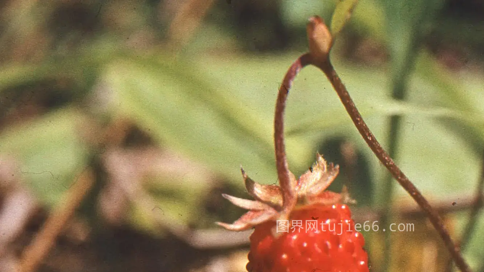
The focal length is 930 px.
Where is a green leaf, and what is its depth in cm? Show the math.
Pixel: (191, 114)
Opposite edges: (108, 67), (273, 163)
Size in pixels = √((273 − 108)² + (163 − 67)²) = 191 px
Actual size ≈ 2.9 cm
Depth = focal length × actual size / size in pixels = 930 × 2.9 / 191 = 14.1 cm
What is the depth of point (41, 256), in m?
0.140
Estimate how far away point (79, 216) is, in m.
0.146
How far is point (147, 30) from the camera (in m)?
0.178
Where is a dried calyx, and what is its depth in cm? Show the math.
Pixel: (276, 195)
Opposite edges: (218, 224), (338, 173)
Size in pixels = √((338 − 218)² + (224 − 173)²) = 130 px
Actual size ≈ 1.2 cm
Depth = focal length × actual size / size in pixels = 930 × 1.2 / 130 = 8.6 cm
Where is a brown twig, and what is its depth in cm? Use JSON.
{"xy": [434, 222], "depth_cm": 9.0}
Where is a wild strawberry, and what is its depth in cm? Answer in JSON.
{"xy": [308, 264], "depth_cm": 8.3}
